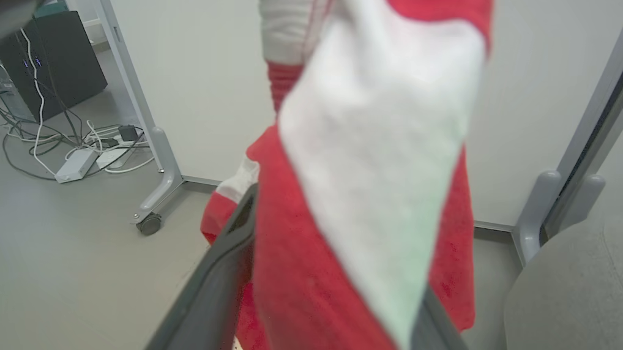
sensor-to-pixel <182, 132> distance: 81.6 cm
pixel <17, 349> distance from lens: 58.4 cm
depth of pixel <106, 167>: 112.4 cm
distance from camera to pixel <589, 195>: 58.8 cm
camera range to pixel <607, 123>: 50.9 cm
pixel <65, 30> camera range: 154.7 cm
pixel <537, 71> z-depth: 49.5 cm
